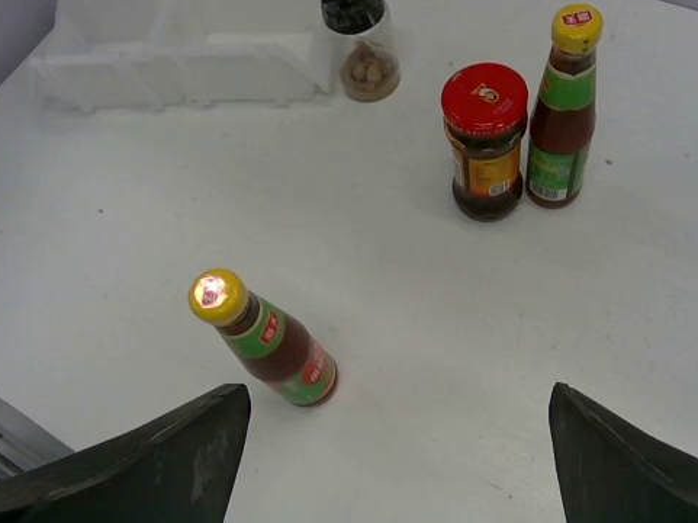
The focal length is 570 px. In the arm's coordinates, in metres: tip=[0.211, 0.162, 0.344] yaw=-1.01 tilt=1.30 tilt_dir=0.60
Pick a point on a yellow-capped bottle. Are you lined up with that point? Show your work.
Yellow-capped bottle: pixel (270, 343)
Spot straight below the gripper: (469, 518)
Gap right in the image ~ -0.123 m
Gap up in the image ~ 0.100 m
Image right, in the arm's axes = (cos(yaw), sin(yaw)) = (cos(-1.01), sin(-1.01)) = (0.532, -0.847)
Image up, in the arm's axes = (-sin(yaw), cos(yaw)) = (0.847, 0.532)
Move = gap right * image right + gap up * image up = -0.123 * (0.532, -0.847) + 0.100 * (0.847, 0.532) = (0.019, 0.157) m
Goal = tip + move = (0.211, 0.162) + (0.019, 0.157) = (0.230, 0.319) m
Length of the move = sqrt(0.019**2 + 0.157**2) = 0.158 m
Lined up (within 0.02 m)? 0.158 >= 0.02, so no
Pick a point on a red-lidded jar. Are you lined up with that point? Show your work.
Red-lidded jar: pixel (483, 99)
Spot straight below the gripper: (469, 518)
Gap right in the image ~ 0.026 m
Gap up in the image ~ 0.286 m
Image right, in the arm's axes = (cos(yaw), sin(yaw)) = (cos(-1.01), sin(-1.01)) = (0.532, -0.847)
Image up, in the arm's axes = (-sin(yaw), cos(yaw)) = (0.847, 0.532)
Move = gap right * image right + gap up * image up = 0.026 * (0.532, -0.847) + 0.286 * (0.847, 0.532) = (0.256, 0.130) m
Goal = tip + move = (0.211, 0.162) + (0.256, 0.130) = (0.467, 0.292) m
Length of the move = sqrt(0.256**2 + 0.130**2) = 0.287 m
Lined up (within 0.02 m)? 0.287 >= 0.02, so no
